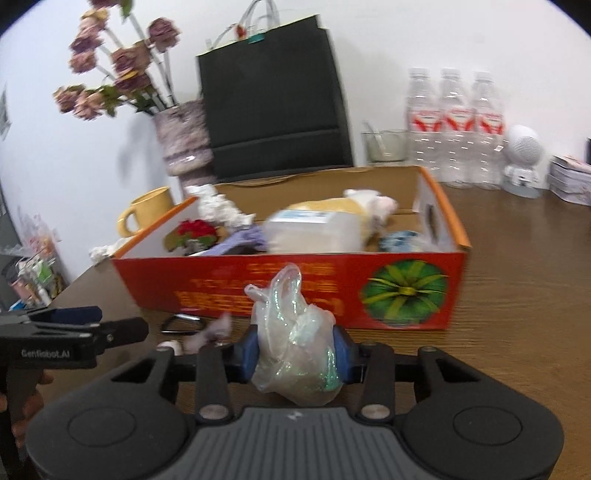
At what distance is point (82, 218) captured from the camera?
0.945 meters

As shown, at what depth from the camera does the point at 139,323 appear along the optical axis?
0.176 m

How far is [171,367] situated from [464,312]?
216 mm

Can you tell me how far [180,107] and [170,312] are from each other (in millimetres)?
417

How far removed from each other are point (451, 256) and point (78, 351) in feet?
0.783

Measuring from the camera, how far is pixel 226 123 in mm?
448

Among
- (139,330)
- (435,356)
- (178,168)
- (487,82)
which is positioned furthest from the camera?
(178,168)

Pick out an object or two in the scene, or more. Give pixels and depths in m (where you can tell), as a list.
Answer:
- white round gadget (522, 158)
- black carabiner (183, 324): 0.250 m
- crumpled iridescent plastic bag (295, 347): 0.118 m
- orange cardboard box (406, 266): 0.162 m

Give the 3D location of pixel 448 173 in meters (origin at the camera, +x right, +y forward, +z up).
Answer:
(0.287, 0.440, 0.175)

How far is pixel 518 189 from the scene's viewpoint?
0.378 meters

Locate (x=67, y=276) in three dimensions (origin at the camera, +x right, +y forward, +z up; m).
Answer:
(-1.514, 1.346, -0.065)

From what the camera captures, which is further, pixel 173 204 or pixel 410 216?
pixel 173 204

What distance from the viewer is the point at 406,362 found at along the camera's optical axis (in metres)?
0.086

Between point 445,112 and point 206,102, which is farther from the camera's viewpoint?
point 206,102

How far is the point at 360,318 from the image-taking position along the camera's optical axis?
0.198 meters

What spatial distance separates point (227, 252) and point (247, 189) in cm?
16.7

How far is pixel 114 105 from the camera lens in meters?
0.416

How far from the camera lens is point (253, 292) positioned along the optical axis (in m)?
0.136
